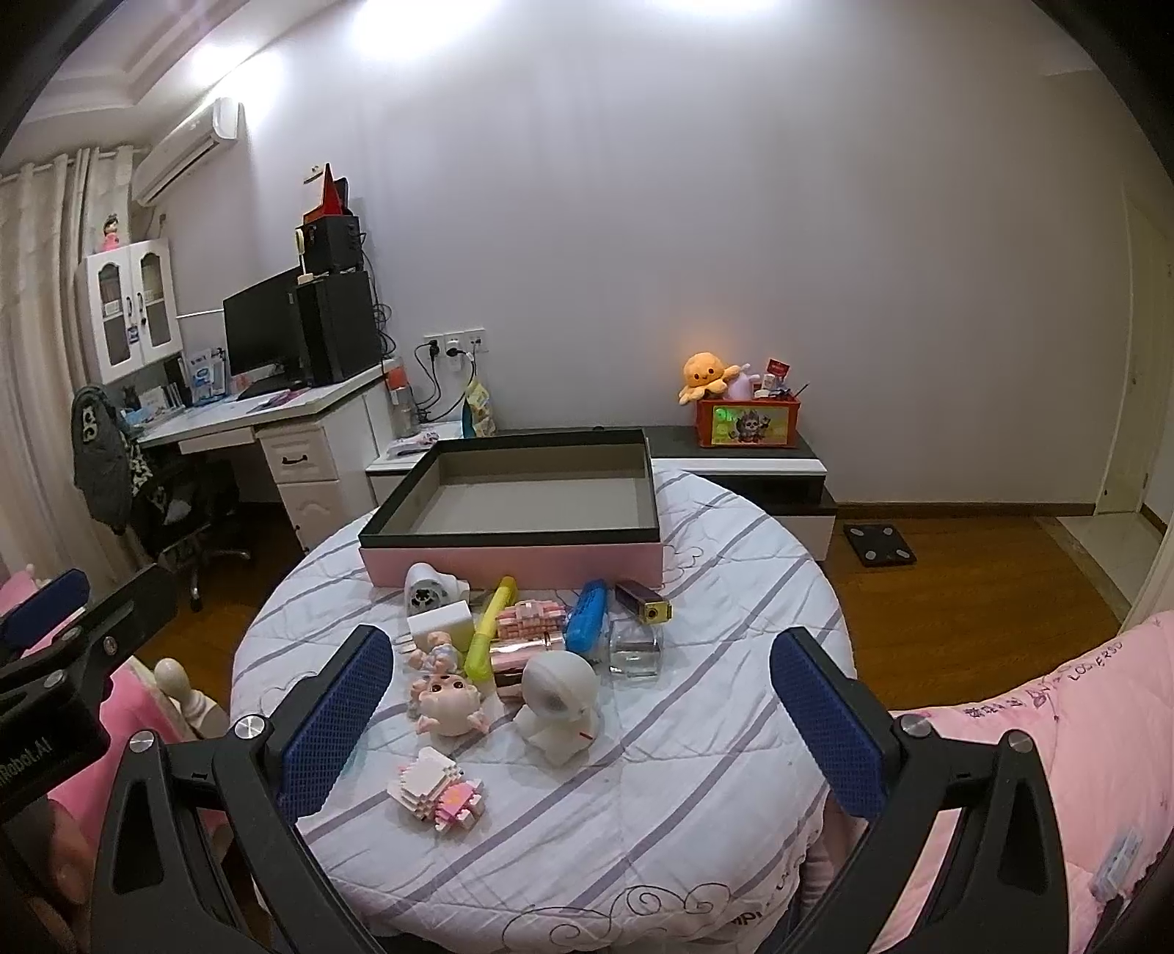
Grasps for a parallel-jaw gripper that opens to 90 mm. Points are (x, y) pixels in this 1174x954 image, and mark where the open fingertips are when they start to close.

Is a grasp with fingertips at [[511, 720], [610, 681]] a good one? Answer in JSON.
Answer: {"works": true}

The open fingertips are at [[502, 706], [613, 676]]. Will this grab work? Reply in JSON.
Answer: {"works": true}

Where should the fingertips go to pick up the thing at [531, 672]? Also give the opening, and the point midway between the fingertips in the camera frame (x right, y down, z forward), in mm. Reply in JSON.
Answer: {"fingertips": [[508, 716], [617, 696]], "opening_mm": 65, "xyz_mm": [-9, 120, 248]}

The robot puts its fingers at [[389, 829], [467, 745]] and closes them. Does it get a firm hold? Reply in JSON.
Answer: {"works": true}

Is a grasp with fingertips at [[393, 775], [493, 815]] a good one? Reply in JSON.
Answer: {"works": true}

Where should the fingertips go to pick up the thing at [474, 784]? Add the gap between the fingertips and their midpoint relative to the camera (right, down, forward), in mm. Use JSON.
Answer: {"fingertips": [[401, 765], [492, 828]], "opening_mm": 74, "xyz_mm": [-79, 170, 216]}

